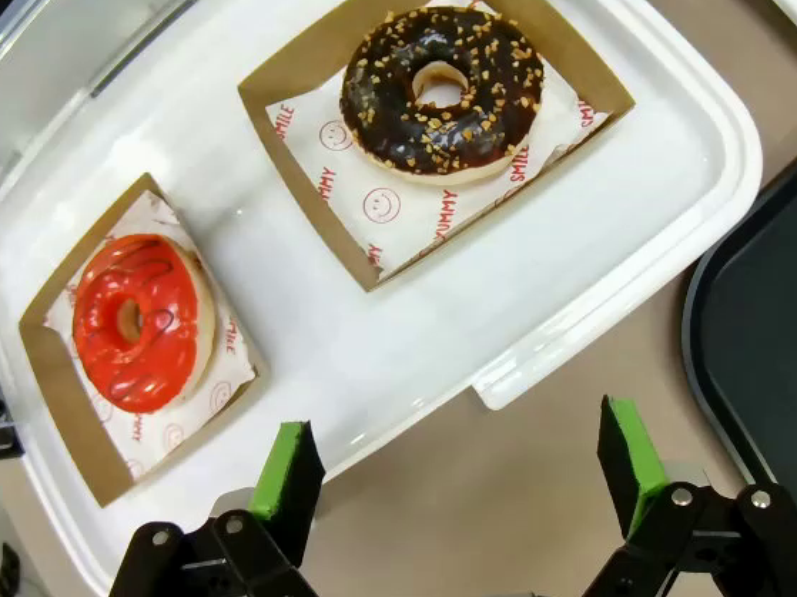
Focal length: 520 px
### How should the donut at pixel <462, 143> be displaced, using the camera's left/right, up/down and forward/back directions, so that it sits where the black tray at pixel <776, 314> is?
Right: 15.8 cm / down: 7.5 cm / back: 0.0 cm.

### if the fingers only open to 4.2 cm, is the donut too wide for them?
Yes.

